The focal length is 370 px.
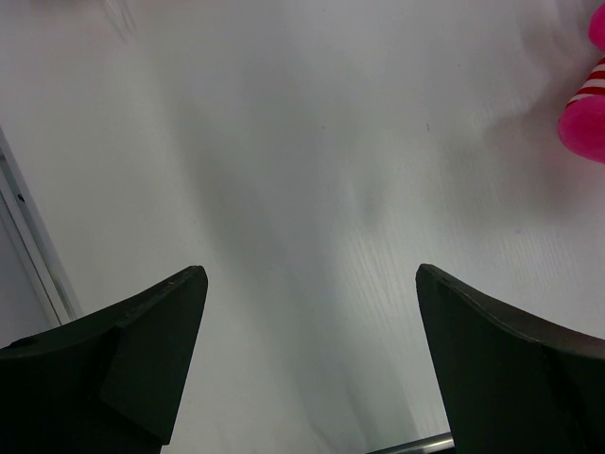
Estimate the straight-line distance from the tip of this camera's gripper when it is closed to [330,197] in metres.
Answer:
0.171

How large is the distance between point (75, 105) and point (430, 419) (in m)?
0.424

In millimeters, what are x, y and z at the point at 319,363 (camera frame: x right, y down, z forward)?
(11, 125, 338)

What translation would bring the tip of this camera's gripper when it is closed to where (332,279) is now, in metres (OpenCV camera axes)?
(0.021, 0.026, 0.175)

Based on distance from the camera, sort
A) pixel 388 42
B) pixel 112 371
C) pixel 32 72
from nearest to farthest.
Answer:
pixel 112 371
pixel 388 42
pixel 32 72

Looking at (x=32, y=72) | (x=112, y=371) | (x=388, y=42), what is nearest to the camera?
(x=112, y=371)

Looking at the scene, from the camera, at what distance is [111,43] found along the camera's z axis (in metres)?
0.304

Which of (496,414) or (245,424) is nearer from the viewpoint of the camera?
(496,414)

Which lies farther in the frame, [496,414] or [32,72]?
[32,72]

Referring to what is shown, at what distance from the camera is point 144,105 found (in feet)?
1.019

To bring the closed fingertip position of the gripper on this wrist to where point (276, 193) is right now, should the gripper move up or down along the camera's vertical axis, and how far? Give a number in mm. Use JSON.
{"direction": "up", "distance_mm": 48}

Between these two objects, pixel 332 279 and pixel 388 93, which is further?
pixel 332 279

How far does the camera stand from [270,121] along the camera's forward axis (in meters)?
0.306

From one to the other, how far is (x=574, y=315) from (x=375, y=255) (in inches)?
7.06

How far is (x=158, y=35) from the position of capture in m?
0.301

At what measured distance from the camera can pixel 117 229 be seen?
0.330m

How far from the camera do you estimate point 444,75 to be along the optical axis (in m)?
0.292

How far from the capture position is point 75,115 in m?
0.316

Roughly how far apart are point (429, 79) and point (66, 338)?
11.73 inches

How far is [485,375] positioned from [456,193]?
23.9 cm

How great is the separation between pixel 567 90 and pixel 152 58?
336 mm

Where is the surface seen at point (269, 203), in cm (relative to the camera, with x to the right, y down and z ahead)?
(-3.2, -2.0, 31.7)

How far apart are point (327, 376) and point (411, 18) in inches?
12.31

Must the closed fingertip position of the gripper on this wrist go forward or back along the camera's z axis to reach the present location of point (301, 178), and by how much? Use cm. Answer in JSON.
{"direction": "forward", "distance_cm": 16.3}

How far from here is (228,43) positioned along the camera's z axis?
11.74 inches

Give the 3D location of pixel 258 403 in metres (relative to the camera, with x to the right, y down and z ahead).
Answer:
(-0.046, 0.167, 0.349)

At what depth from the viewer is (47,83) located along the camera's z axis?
1.025ft
